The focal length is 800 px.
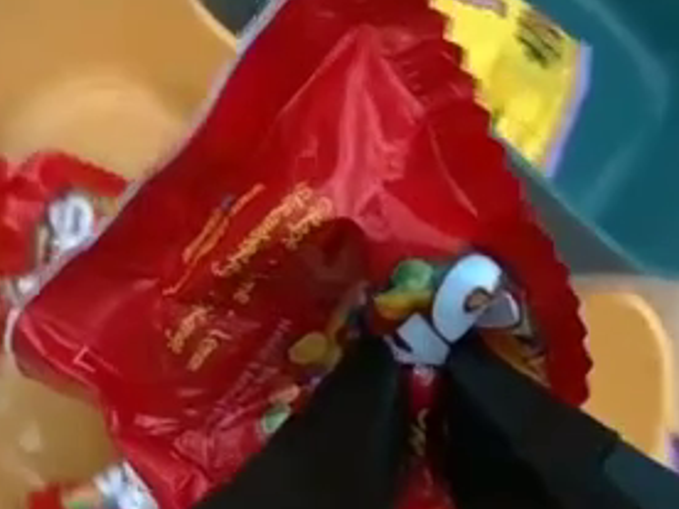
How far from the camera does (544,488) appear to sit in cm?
6.9

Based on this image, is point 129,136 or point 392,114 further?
point 129,136

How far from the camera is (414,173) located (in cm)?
10.3

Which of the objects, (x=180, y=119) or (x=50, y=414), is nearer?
(x=50, y=414)

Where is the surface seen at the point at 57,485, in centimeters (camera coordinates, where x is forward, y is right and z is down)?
(21.0, -7.3, 6.0)

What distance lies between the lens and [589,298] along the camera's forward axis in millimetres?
216

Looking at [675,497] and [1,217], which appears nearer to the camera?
[675,497]

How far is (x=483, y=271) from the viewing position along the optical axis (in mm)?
101

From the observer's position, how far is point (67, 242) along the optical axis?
0.22 meters

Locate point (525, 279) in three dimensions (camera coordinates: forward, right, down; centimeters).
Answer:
(10.4, 2.4, 0.3)

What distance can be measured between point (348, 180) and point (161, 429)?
4.6 centimetres

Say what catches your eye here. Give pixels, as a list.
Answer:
- red packet (281,252)

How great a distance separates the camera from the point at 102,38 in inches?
8.99

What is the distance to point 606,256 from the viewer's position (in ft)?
0.68

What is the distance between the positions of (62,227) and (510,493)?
0.17 m

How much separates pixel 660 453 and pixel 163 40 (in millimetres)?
175

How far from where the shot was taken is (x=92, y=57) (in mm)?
236

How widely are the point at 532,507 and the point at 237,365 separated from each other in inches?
2.09
